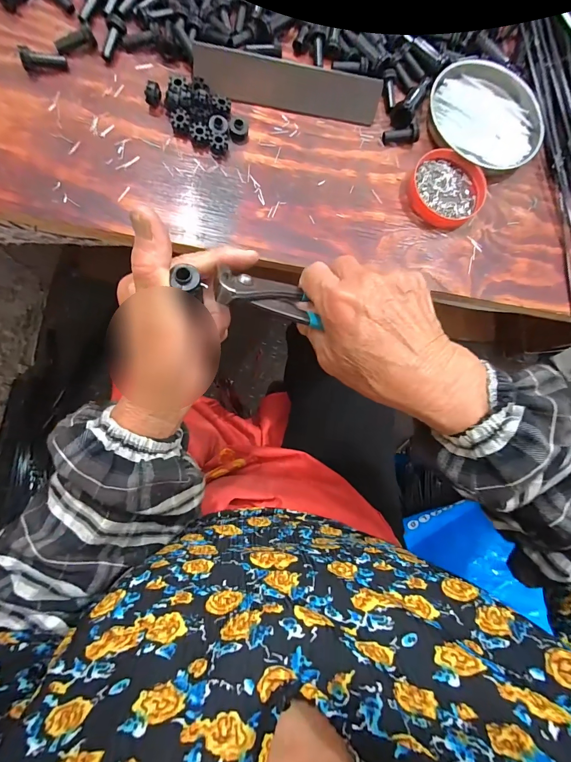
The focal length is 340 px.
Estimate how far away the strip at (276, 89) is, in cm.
35.3
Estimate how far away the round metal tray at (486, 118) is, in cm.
38.7
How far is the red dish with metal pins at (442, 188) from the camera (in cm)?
36.5
